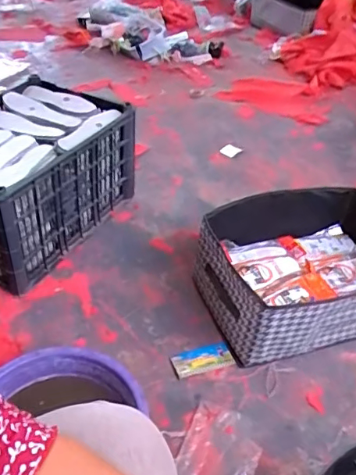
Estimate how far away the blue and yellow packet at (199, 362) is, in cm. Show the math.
Opposite edges: (173, 367), (230, 352)
Actual size ≈ 12.0 cm
Size in pixels = √((230 − 173)² + (367 − 352)²) = 59 px
Focal length ≈ 490 px
Depth = focal length × actual size ÷ size in pixels = 490 × 12.0 ÷ 59 = 99.7 cm
